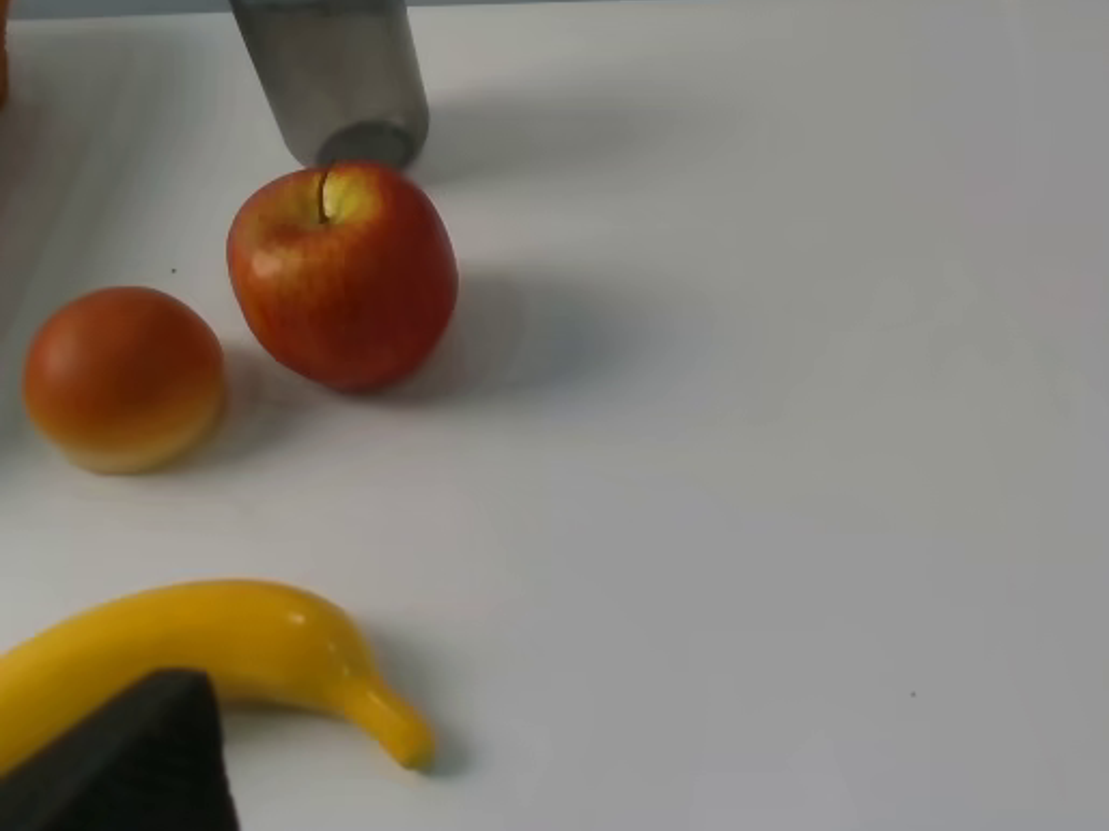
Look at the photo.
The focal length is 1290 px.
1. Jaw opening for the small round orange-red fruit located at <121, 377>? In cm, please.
6.4 cm
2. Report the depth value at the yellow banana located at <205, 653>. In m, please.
Roughly 0.376 m from the viewpoint.
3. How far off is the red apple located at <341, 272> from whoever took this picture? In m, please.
About 0.439 m.
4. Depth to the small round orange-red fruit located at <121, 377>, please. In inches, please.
That's 17.0 in.
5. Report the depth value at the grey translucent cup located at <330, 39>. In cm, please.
About 52.1 cm.
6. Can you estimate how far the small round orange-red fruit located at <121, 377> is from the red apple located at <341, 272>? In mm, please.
Just about 79 mm.
